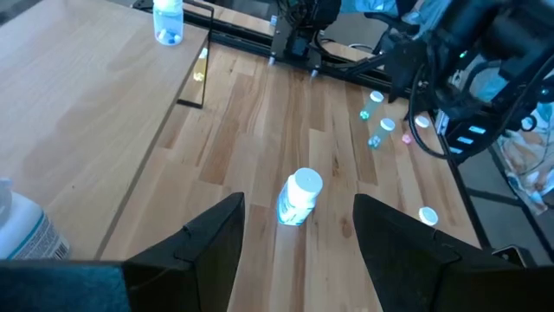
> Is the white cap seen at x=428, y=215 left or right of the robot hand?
Right
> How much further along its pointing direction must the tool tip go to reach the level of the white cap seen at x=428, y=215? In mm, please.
Approx. 261 mm
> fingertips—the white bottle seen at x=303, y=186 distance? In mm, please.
Approx. 247 mm
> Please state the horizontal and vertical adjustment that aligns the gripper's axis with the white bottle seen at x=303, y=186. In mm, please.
20 mm right / 99 mm down
